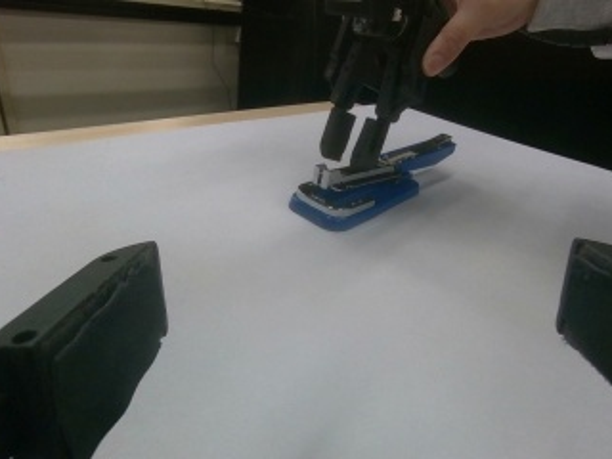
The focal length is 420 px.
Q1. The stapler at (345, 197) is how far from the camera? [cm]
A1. ~32.7 cm

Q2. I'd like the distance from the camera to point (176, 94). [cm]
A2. ~166.3 cm

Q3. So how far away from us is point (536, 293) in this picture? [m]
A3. ~0.280 m

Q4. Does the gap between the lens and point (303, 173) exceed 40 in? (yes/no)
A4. No

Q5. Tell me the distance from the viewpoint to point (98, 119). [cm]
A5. ~150.4 cm

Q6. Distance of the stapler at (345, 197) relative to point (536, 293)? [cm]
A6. ~15.3 cm

